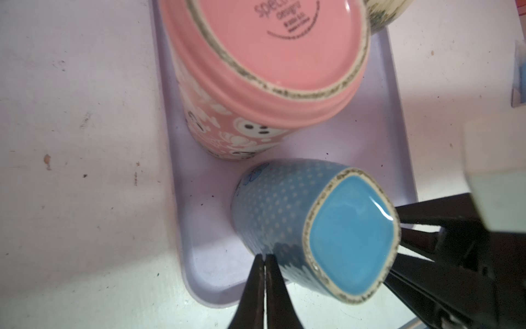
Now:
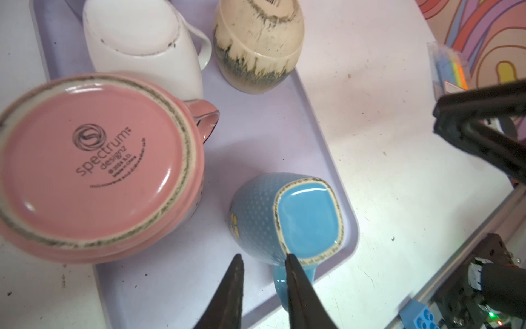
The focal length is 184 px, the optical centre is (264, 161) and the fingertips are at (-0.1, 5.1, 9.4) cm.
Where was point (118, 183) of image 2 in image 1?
[292, 41]
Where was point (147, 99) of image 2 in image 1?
out of view
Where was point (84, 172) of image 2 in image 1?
[261, 13]
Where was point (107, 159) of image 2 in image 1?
[282, 9]
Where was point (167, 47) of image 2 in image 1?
out of view
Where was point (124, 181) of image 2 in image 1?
[298, 41]
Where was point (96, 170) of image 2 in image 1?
[272, 16]
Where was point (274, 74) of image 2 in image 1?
[382, 15]
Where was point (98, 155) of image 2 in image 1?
[275, 1]
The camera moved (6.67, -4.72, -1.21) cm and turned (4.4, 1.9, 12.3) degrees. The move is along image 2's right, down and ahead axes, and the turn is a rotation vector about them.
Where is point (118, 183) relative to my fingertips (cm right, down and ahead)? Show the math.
In image 1: (292, 41)
Lens distortion: small
Corrected for the turn = (292, 41) rotated by (-4.4, -1.9, -12.3) degrees = (261, 58)
Disparity in x = 261 − 118 = 143 px
Pixels from centre = 261 − 264 = -3 px
Depth = (focal length × move right − pixels from centre × move ahead) / disparity = (184 × 6.67 − (-3) × (-1.21)) / 143 = (1227.28 − 3.63) / 143 = 1223.65 / 143 = 8.6 cm
Right of the camera = (x − centre x) × depth / focal length = (118 − 264) × 8.6 / 184 = -6.8 cm
Down from the camera = (y − centre y) × depth / focal length = (183 − 161) × 8.6 / 184 = 1.0 cm
Offset = (right, down, depth) − fingertips = (-6.8, 1.0, 8.6) − (-0.1, 5.1, 9.4) = (-6.7, -4.1, -0.8) cm
Is that point where the fingertips would close? no
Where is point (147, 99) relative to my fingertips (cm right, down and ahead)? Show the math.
In image 1: out of view, so can't triangulate
Estimated depth ≈ 9.4 cm
Right of the camera ≈ -6.0 cm
Down from the camera ≈ -3.0 cm
Offset = (right, down, depth) − fingertips = (-6.0, -3.0, 9.4) − (-0.1, 5.1, 9.4) = (-5.9, -8.1, 0.0) cm
Is that point where the fingertips would close? no
